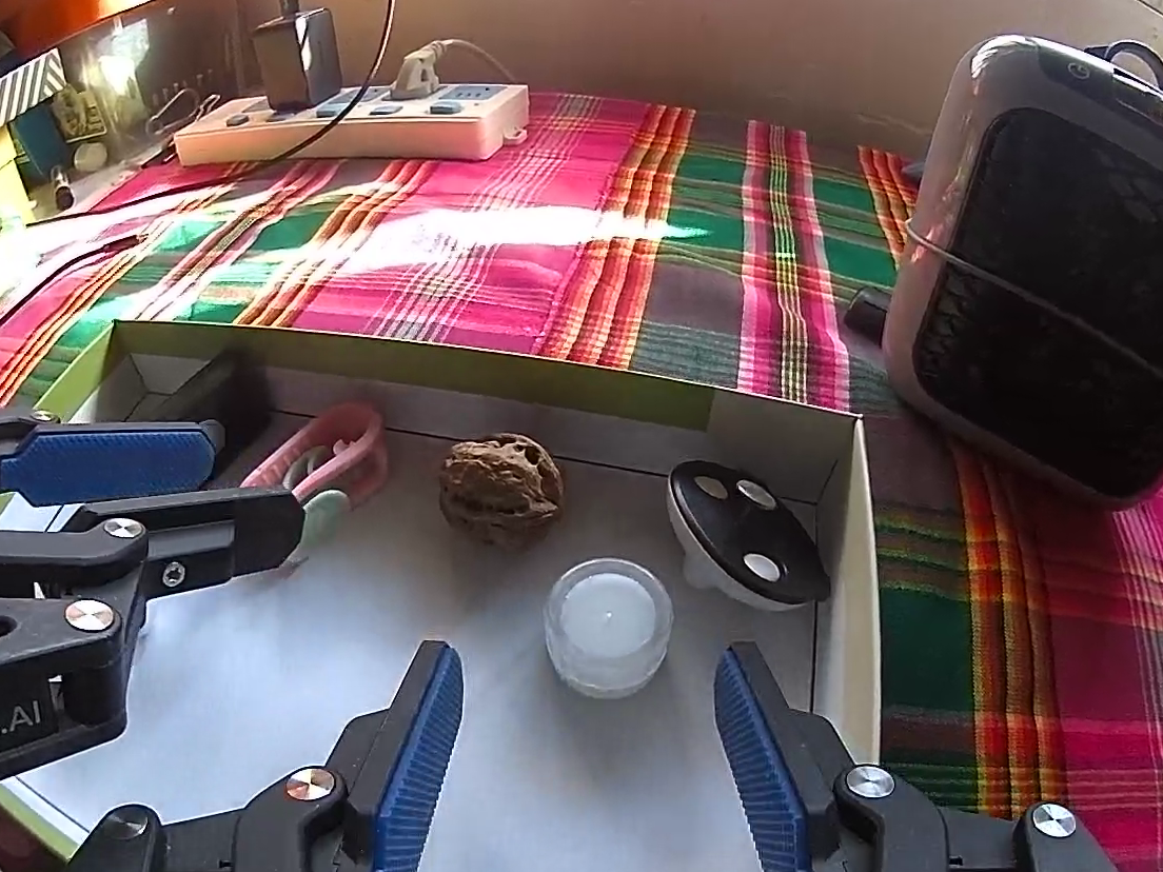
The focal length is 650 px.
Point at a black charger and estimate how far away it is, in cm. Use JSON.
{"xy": [299, 60], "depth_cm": 31.3}
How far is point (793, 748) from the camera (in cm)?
8.3
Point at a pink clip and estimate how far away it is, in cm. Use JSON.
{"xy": [343, 457], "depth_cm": 15.9}
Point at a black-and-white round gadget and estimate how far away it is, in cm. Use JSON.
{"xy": [746, 533], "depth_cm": 14.2}
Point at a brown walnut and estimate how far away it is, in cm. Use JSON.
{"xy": [500, 488], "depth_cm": 14.5}
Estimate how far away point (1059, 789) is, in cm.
12.0
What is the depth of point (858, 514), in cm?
13.5
